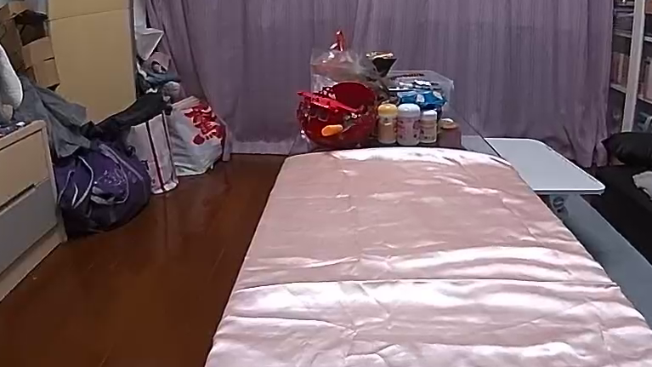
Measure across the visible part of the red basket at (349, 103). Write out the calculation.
Physical size ≈ 20.9 cm
Opposite edges: (297, 115), (376, 115)
Size in pixels = 376 - 297 = 79 px
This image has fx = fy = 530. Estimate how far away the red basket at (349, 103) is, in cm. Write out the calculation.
Depth = focal length × physical size / size in pixels = 530 × 20.9 / 79 = 140.2 cm
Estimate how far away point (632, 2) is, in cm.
221.9
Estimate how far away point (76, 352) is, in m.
1.149
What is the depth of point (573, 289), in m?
0.684
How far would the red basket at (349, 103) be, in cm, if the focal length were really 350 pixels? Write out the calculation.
Depth = focal length × physical size / size in pixels = 350 × 20.9 / 79 = 92.6 cm
